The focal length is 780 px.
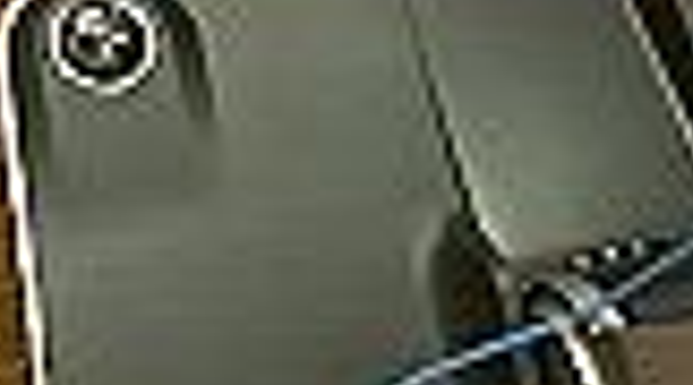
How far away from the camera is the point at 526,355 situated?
363 mm

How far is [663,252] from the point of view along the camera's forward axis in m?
0.42

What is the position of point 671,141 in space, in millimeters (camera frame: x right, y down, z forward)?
(223, -35, 505)

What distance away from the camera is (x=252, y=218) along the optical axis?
1.428 ft

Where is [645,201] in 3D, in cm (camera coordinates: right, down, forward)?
(19.6, 0.6, 48.5)

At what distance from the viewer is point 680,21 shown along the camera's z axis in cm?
50.7

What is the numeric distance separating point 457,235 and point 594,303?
0.11 metres

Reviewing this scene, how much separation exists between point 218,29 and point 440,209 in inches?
6.46

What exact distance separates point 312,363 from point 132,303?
0.10 meters

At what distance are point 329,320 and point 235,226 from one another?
0.07 meters

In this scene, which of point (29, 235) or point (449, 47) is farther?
point (449, 47)

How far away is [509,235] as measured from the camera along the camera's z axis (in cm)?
46.2

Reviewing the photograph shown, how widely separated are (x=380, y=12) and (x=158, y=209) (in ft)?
0.57

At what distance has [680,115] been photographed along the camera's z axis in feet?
1.68

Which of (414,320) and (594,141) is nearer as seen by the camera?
(414,320)

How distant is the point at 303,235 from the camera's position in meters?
0.43

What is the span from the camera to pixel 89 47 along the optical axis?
44.1cm

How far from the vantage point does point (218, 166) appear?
1.451 feet

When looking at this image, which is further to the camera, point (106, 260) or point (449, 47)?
point (449, 47)

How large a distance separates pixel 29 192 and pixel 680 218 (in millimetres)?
381

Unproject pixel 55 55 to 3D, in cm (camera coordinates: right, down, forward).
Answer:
(-14.8, -7.2, 43.8)
